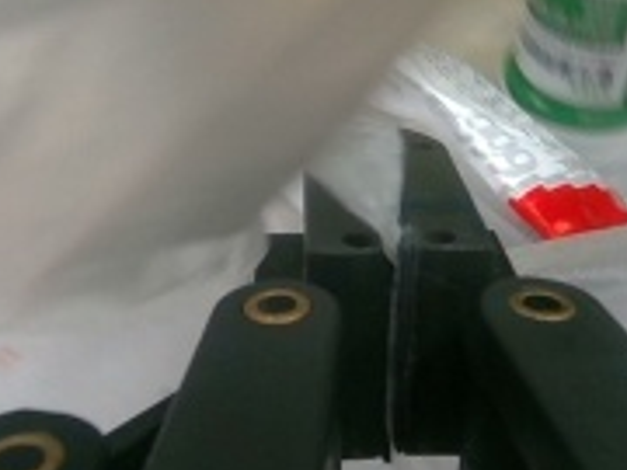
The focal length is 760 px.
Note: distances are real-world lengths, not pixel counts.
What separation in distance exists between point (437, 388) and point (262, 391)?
0.102ft

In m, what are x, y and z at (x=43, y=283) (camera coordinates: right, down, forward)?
(-0.060, 0.011, 0.170)

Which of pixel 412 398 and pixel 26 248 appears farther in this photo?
pixel 26 248

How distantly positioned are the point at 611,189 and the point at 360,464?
90mm

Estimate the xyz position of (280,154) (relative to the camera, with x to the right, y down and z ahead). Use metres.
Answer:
(-0.008, -0.020, 0.186)

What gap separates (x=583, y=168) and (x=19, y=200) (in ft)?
0.436

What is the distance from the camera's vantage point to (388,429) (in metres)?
0.094

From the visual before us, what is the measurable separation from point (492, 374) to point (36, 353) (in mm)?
113

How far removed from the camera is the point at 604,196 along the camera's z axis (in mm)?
172

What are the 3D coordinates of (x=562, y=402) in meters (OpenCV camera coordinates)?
(0.021, 0.014, 0.065)

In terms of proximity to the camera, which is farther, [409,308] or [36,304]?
[36,304]

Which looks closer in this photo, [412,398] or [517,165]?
[412,398]

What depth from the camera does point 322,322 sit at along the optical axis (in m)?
0.077

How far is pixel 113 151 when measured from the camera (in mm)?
183

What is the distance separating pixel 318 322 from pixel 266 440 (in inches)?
0.75

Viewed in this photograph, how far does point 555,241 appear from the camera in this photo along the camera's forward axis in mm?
166

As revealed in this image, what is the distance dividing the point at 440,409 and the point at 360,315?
15 mm

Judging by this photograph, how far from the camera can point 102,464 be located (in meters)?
0.062

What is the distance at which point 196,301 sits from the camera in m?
0.169

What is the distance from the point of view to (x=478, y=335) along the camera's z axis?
80 millimetres

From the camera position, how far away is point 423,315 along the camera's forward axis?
8.9cm
